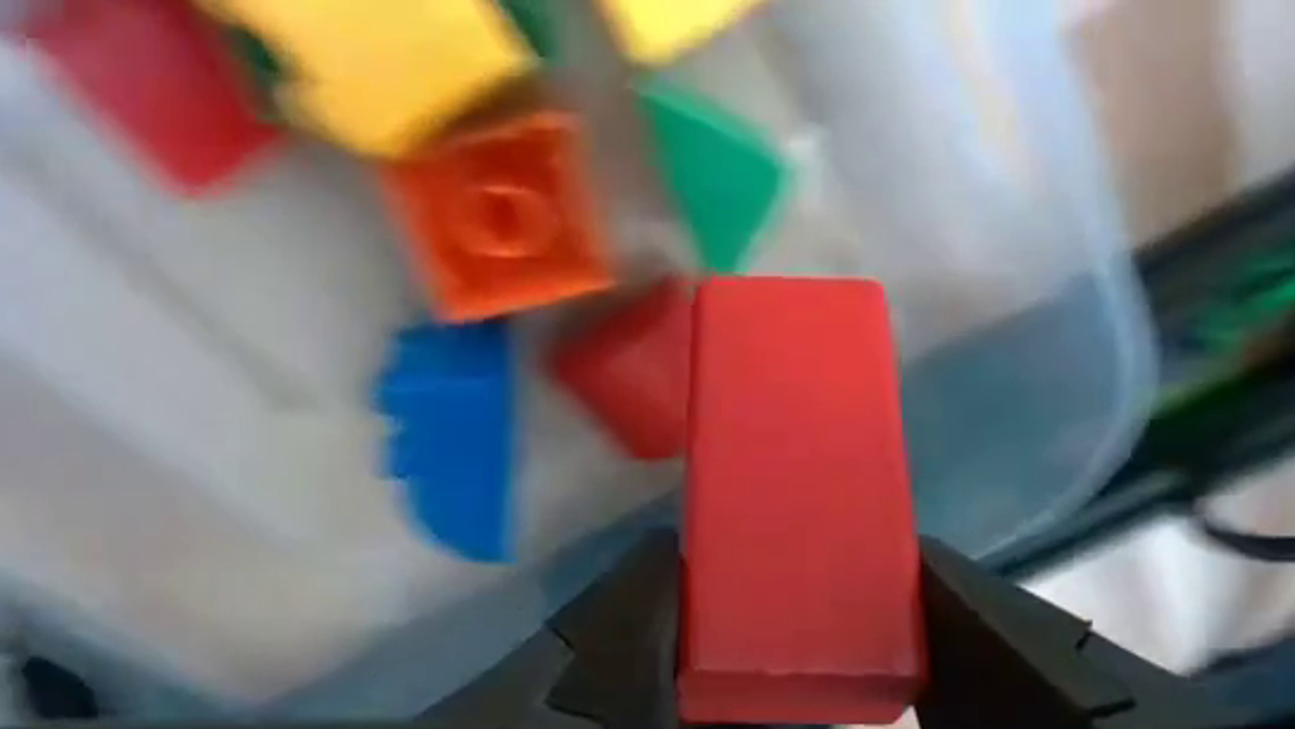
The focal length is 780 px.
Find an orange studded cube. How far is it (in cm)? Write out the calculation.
Pixel: (491, 194)
Opposite edges: (411, 243), (586, 197)
Apparent span = sqrt((586 - 411)^2 + (243 - 197)^2) = 181 px
Physical span: about 3.2 cm
Distance = focal length * physical span / apparent span = 780 * 3.2 / 181 = 13.8 cm
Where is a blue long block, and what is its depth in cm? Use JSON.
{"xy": [443, 396], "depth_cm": 14.8}
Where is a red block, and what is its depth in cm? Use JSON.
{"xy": [803, 608], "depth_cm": 9.0}
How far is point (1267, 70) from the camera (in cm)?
16.4
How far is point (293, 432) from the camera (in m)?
0.19
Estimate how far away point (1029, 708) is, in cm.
6.8
